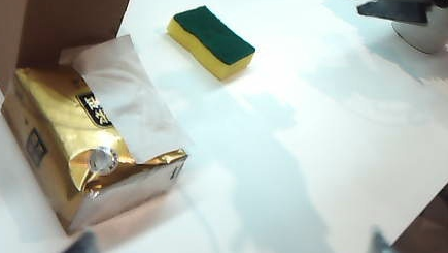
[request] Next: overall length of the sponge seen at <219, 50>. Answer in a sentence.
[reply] In real life, the sponge seen at <219, 50> is about 4.4 inches long.
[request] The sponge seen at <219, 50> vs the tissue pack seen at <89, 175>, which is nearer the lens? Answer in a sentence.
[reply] Of the sponge seen at <219, 50> and the tissue pack seen at <89, 175>, the camera is closer to the tissue pack.
